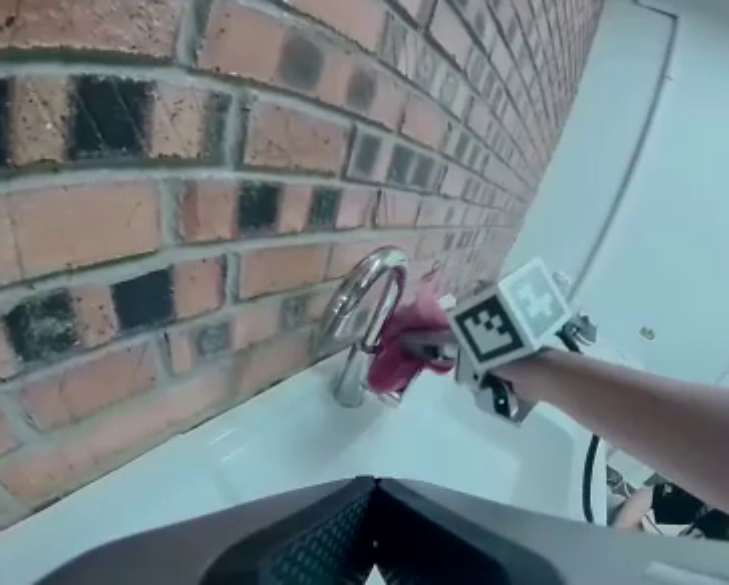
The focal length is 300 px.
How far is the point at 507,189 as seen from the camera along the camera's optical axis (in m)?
0.860

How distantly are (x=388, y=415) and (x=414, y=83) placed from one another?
1.482ft

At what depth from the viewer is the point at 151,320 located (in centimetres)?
20.4

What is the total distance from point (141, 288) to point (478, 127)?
21.90 inches

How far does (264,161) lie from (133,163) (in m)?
0.097

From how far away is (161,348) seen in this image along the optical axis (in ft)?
0.725

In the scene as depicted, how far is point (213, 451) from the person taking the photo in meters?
0.280

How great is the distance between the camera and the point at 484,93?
18.06 inches

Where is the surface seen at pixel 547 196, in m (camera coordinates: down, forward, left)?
(-0.479, 1.304, -0.855)

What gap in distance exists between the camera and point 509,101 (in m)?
0.555

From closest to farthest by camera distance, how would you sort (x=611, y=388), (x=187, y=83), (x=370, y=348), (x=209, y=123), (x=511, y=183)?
(x=187, y=83) → (x=209, y=123) → (x=611, y=388) → (x=370, y=348) → (x=511, y=183)

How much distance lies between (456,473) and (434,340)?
0.828ft

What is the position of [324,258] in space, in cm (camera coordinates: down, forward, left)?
(-3.9, 34.6, 4.6)

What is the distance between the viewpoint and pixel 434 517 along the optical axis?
0.225 feet

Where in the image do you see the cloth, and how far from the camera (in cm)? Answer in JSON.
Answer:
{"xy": [392, 360], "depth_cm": 38.7}

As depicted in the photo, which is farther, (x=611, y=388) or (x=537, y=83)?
(x=537, y=83)

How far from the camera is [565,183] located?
124.8 centimetres

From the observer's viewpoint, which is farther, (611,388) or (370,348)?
(370,348)

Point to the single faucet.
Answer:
(364, 314)

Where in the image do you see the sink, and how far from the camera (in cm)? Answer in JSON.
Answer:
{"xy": [225, 463], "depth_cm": 27.9}
